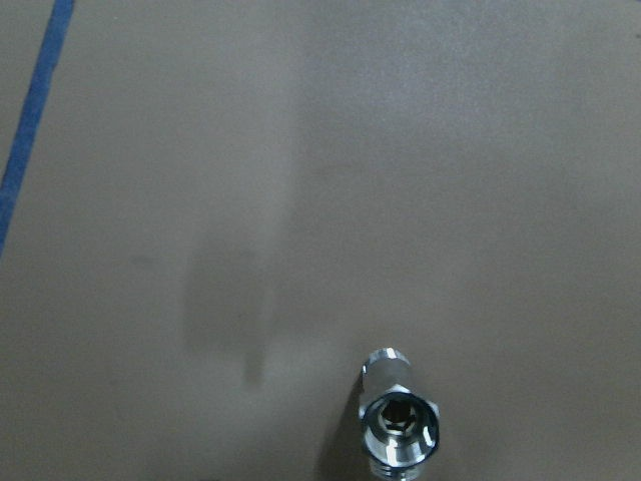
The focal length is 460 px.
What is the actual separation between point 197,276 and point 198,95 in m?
0.08

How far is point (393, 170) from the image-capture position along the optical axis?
0.20m

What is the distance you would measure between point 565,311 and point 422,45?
128mm

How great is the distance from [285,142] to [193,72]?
0.169 ft

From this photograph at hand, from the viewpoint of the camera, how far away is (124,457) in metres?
0.21

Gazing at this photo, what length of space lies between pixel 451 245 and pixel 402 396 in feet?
0.25

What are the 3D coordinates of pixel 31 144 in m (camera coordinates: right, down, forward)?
(-0.132, -0.043, 0.211)

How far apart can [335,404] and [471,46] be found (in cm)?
16.5

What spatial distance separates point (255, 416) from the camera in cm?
20.5

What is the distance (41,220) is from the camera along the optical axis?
8.30 inches

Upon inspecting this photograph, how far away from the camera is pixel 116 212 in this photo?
20.8 centimetres

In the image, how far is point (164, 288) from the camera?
0.680 ft

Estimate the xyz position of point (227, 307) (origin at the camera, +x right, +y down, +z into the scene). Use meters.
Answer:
(-0.042, 0.030, 0.205)

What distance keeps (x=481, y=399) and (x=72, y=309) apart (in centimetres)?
18.6

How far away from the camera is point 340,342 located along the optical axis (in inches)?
7.96

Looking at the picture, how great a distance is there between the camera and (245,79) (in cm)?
20.3

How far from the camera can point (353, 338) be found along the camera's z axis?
202mm

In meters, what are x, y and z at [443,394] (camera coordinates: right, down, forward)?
(0.052, 0.067, 0.200)
